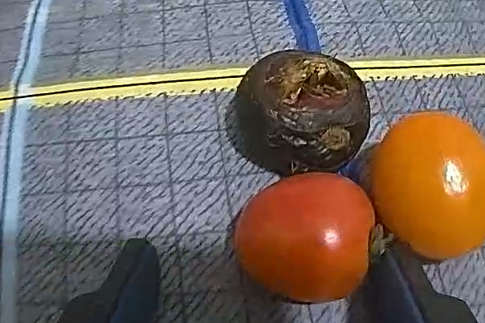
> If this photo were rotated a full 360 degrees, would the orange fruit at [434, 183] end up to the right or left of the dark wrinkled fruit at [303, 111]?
right
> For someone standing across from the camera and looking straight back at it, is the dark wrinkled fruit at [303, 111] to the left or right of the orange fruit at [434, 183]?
right
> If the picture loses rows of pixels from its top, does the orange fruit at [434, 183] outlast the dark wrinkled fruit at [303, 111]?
yes
